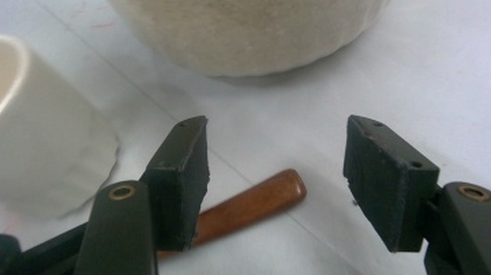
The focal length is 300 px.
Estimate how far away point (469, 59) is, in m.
0.15
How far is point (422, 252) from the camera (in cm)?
11.4
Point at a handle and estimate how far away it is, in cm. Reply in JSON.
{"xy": [255, 204], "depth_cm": 13.0}
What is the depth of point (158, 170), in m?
0.07
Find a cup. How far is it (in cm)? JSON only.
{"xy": [23, 123], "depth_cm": 10.7}
